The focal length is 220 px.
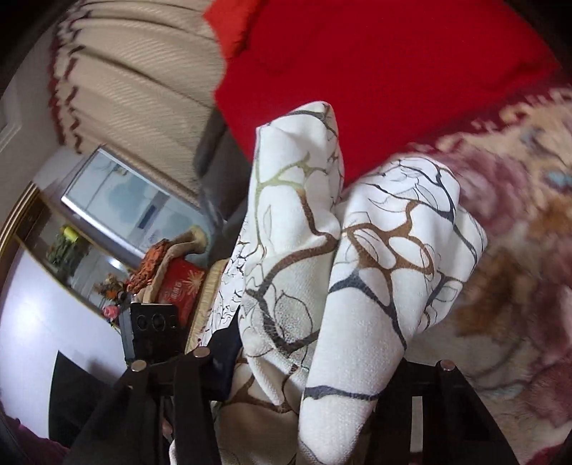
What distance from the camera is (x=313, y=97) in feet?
1.385

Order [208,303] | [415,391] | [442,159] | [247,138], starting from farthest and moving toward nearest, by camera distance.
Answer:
[208,303]
[247,138]
[442,159]
[415,391]

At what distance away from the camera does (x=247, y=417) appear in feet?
0.204

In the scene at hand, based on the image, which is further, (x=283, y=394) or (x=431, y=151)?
(x=431, y=151)

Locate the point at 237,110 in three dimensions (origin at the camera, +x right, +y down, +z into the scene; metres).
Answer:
(-0.167, -0.463, 0.592)

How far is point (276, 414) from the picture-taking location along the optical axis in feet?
0.206

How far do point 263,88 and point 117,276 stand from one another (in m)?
1.714

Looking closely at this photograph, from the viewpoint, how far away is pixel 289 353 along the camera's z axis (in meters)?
0.071

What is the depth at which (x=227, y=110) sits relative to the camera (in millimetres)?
619

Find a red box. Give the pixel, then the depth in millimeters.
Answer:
(179, 285), 955 millimeters

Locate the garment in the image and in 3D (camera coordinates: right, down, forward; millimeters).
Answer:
(394, 251), at (37, -1, 73)

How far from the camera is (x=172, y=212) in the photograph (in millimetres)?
1367

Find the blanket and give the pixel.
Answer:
(517, 268)

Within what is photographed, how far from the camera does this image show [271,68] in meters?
0.445

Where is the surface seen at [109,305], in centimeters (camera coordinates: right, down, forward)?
(-135.3, 39.1, 120.5)

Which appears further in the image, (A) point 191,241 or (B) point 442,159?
(A) point 191,241

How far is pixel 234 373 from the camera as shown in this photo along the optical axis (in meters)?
0.075

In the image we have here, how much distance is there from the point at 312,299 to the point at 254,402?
44 mm

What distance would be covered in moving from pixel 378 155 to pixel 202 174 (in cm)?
91.1

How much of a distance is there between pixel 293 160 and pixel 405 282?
0.206 ft
